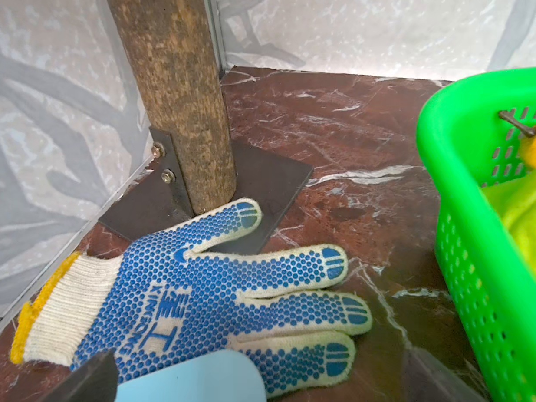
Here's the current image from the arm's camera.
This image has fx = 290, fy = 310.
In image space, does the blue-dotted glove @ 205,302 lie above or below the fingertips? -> Above
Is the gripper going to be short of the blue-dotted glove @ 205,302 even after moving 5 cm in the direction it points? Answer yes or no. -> Yes
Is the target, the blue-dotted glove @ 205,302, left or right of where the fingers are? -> Left
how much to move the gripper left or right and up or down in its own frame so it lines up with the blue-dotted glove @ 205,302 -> Left by 3.6 cm / down by 5.6 cm
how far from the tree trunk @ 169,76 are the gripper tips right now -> About 14.6 cm
